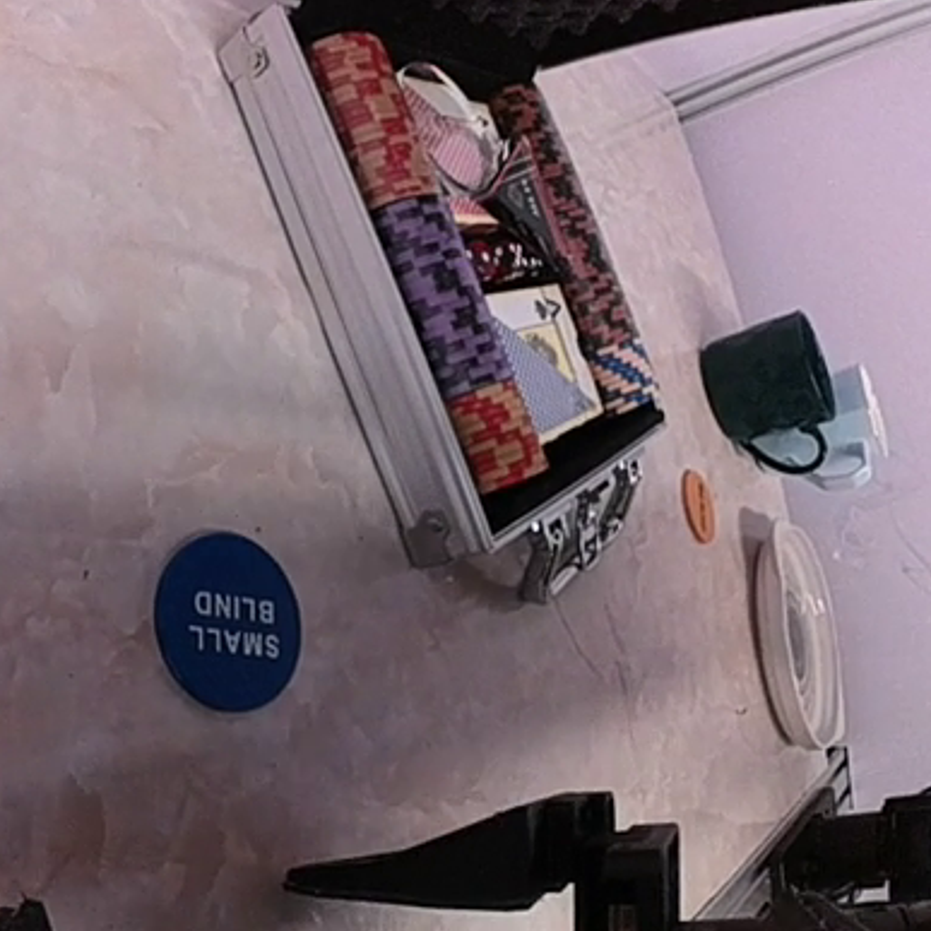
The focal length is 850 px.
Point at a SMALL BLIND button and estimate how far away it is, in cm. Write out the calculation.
Pixel: (227, 621)
Edges: (228, 532), (228, 713)
Size in the image = 713 − 532 = 181 px
Actual size ≈ 4.9 cm
Depth = focal length × actual size ÷ size in the image = 850 × 4.9 ÷ 181 = 23.0 cm
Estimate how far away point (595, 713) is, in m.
0.38
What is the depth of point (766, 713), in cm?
58.0
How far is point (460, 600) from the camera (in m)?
0.31
